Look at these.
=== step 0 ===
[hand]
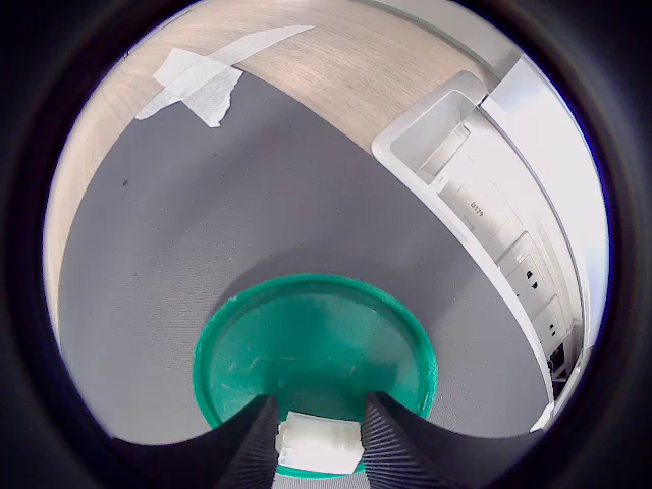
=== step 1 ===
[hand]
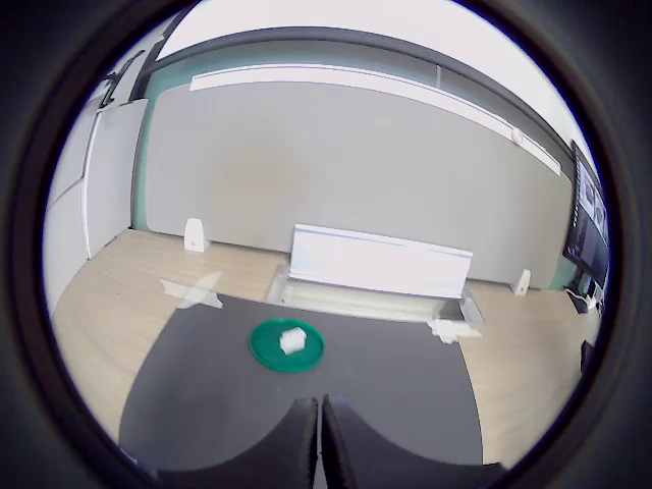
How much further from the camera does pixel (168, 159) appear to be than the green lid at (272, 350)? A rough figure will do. 11 cm
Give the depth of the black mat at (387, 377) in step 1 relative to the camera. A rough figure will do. 29 cm
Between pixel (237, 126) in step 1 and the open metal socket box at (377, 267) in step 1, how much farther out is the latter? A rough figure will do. 8 cm
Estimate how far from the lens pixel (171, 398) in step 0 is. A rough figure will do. 8 cm
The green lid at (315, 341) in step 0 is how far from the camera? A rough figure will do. 9 cm
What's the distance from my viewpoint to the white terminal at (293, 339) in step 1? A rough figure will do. 31 cm
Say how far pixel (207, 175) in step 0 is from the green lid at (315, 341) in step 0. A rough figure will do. 7 cm
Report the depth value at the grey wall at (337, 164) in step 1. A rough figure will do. 42 cm
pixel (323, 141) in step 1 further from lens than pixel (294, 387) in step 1 yes
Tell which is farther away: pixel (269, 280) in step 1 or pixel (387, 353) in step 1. pixel (269, 280) in step 1
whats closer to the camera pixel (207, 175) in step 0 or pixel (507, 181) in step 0 pixel (207, 175) in step 0
